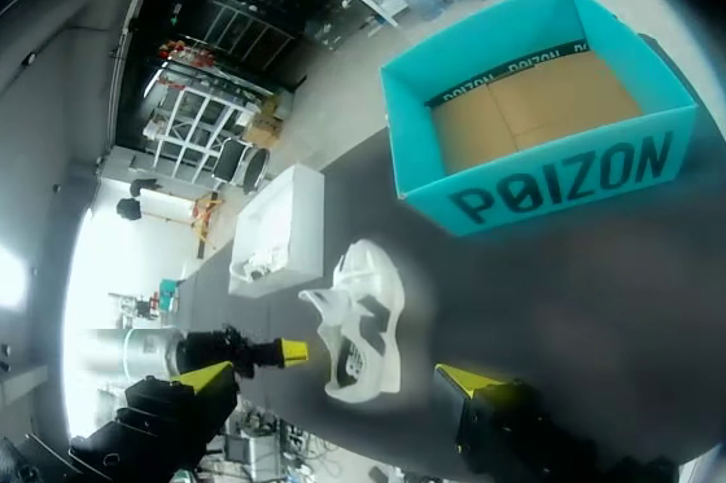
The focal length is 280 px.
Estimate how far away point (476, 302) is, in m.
0.362
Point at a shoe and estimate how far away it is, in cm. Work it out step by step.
Pixel: (362, 306)
Endpoints: (319, 332), (403, 309)
Apparent size = √((403 − 319)² + (332 − 309)²) = 87 px
Real size ≈ 14.4 cm
Depth = focal length × real size / apparent size = 280 × 14.4 / 87 = 46.3 cm
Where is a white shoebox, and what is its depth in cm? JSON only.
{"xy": [263, 254], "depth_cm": 73.5}
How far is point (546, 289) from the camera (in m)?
0.284
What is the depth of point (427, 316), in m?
0.423
